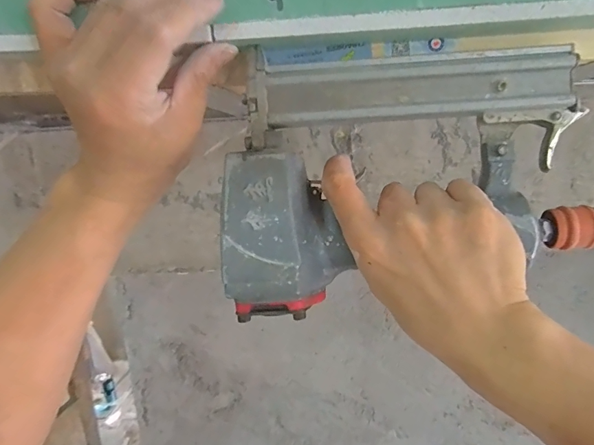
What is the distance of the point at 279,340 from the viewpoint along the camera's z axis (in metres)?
0.724

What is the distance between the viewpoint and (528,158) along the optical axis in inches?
18.79

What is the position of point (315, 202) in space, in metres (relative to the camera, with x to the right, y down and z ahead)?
(0.013, -0.013, 0.255)

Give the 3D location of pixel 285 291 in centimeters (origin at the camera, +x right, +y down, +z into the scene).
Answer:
(-0.6, 4.3, 24.1)

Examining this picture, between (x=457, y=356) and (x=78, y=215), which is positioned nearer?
(x=457, y=356)

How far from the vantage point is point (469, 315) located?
20.0cm

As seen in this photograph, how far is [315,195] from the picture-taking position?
0.255 metres

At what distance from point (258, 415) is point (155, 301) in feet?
0.974

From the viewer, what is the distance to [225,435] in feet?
2.560

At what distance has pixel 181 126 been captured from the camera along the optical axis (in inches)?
9.93

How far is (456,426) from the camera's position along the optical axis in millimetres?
706

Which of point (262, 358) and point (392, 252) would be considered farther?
point (262, 358)

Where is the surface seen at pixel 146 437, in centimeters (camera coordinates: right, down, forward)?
(-29.5, 42.9, 80.6)

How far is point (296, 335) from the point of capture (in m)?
0.713

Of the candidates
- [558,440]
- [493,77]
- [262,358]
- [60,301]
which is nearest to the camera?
[558,440]

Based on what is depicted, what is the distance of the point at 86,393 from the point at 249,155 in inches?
92.61

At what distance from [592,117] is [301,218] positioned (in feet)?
1.503

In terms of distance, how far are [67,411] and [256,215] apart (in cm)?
232.4

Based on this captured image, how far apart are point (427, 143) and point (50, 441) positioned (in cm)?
233.0

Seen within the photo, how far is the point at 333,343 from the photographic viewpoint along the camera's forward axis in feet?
2.347

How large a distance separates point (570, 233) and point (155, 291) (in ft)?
2.212

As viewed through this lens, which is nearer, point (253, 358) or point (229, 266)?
point (229, 266)

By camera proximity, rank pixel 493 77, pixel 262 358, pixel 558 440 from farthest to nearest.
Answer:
pixel 262 358
pixel 493 77
pixel 558 440
